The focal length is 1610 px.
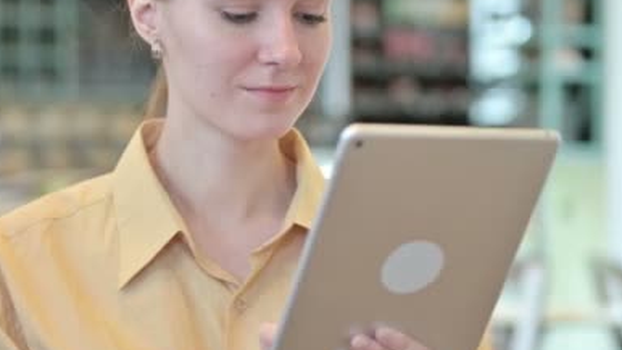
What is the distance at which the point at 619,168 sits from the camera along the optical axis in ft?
21.3

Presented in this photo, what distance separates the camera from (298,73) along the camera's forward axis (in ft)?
5.22

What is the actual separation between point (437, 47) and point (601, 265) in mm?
3153

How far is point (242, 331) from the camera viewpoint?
1.67 m

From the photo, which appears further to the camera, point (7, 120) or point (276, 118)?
point (7, 120)

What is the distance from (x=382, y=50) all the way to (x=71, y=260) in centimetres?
627

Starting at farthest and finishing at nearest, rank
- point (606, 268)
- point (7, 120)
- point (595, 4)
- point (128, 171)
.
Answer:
point (7, 120)
point (595, 4)
point (606, 268)
point (128, 171)

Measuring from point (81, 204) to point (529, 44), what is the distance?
5.72 metres

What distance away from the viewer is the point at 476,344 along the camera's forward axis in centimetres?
151

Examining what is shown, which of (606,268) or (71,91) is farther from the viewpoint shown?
(71,91)

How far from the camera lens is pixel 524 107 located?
7.30 meters

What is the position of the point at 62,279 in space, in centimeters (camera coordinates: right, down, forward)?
(-25, 11, 164)

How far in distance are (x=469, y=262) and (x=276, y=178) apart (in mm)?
367

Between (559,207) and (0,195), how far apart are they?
2.87 m

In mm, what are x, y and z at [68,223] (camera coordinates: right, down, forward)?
(-254, 51, 1686)

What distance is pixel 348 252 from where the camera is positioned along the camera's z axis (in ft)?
4.46

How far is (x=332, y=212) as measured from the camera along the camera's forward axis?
132 cm

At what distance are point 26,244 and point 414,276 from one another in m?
0.44

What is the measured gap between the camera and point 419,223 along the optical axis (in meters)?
1.38

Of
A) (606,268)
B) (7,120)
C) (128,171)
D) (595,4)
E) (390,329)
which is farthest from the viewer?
(7,120)

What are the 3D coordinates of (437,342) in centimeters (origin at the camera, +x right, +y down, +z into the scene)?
(11, 15, 146)

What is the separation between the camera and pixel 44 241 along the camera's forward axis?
1.65 meters
